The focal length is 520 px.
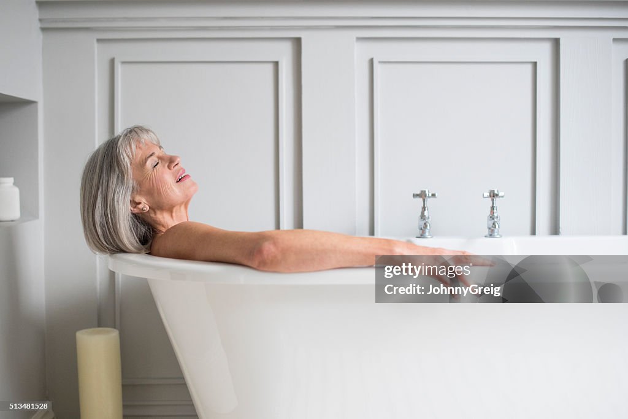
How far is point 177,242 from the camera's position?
1146 millimetres

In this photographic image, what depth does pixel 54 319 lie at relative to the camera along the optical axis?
1796 mm

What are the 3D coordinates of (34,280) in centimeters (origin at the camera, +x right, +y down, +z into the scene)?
(-93, 23, 173)

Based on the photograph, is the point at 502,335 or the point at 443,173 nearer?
the point at 502,335

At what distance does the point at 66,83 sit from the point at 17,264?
63cm

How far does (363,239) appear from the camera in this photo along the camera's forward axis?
1041 millimetres

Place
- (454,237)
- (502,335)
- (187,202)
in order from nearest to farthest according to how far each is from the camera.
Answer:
1. (502,335)
2. (187,202)
3. (454,237)

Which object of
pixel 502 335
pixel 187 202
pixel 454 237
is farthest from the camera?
pixel 454 237

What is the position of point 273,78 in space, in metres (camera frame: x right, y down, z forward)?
(-0.14, -0.46, 1.83)

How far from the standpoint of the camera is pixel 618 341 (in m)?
1.10

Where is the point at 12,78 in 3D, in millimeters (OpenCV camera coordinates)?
(-912, -395, 1581)

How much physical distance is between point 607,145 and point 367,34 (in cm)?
94

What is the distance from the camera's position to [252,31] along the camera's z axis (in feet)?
5.90

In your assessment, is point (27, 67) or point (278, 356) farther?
point (27, 67)

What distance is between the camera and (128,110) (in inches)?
71.1

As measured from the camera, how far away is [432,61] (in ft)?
6.00

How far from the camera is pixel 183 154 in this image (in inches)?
71.5

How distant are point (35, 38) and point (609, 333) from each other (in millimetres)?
1875

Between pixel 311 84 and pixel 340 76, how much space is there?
0.34 feet

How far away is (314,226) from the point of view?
1.82 meters

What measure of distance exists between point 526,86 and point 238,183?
3.52 ft

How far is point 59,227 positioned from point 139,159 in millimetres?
770

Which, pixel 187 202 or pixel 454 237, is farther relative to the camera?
pixel 454 237
